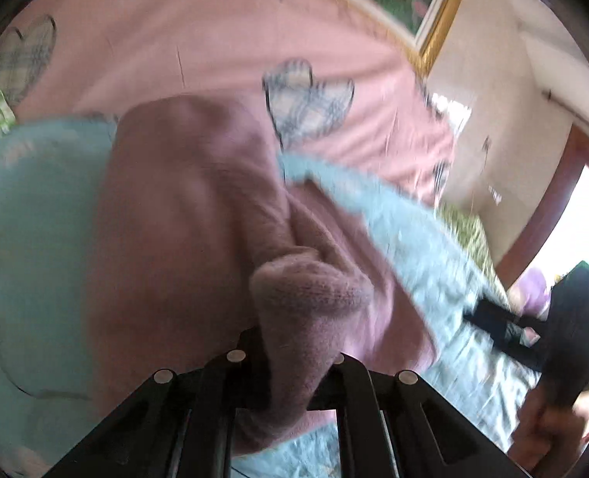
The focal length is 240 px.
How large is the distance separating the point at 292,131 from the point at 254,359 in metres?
0.437

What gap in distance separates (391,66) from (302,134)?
1.087ft

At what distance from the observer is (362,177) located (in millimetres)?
541

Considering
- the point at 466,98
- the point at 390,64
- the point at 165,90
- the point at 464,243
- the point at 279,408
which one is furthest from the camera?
the point at 464,243

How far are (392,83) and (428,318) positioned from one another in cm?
54.4

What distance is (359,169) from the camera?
55.1cm

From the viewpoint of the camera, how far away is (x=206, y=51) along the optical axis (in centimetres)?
26.2

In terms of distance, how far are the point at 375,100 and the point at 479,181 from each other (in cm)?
126.8

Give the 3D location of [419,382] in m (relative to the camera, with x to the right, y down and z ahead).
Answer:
(0.042, 0.047, 0.061)

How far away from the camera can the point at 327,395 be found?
6.6 centimetres

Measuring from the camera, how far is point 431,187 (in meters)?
0.682

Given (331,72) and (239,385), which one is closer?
(239,385)

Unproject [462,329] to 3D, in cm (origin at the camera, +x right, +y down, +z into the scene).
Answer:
(28.8, 14.9, 30.9)

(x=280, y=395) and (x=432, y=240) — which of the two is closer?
(x=280, y=395)

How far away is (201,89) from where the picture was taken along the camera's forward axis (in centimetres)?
30.6

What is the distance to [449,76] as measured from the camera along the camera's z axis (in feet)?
2.140

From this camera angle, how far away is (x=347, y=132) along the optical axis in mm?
485

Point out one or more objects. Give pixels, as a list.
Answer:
- sweater (182, 206)
